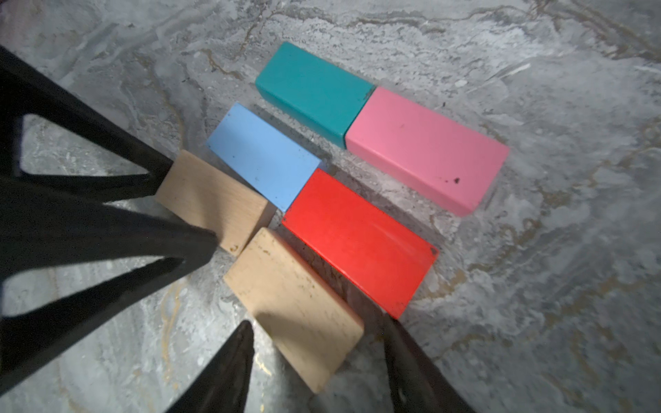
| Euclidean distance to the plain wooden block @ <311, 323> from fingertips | 1 centimetre |
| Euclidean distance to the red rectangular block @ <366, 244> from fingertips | 4 centimetres |
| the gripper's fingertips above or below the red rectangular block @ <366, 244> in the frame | below |
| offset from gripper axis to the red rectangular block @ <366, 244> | right by 2 centimetres, then up by 3 centimetres |
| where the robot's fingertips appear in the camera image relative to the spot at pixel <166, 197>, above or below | below |
